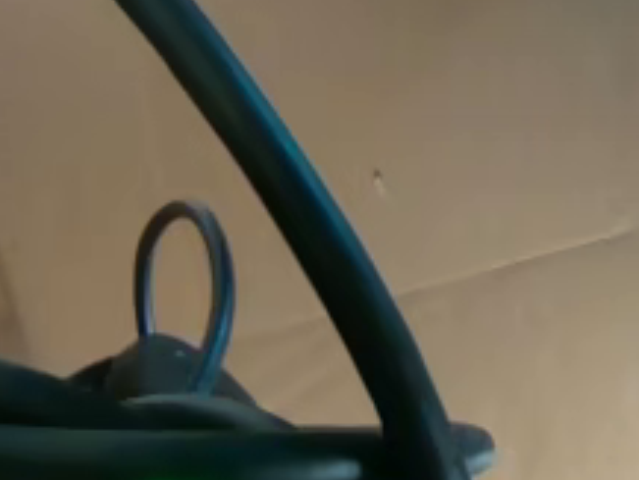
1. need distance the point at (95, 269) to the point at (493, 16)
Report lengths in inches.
18.0 inches
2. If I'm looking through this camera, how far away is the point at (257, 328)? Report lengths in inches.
37.9 inches
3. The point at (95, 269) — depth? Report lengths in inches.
38.2 inches
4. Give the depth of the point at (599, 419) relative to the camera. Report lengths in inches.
36.8 inches
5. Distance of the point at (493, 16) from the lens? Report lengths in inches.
37.0 inches
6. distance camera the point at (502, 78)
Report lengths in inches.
37.0 inches
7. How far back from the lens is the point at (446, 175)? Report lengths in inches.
37.2 inches
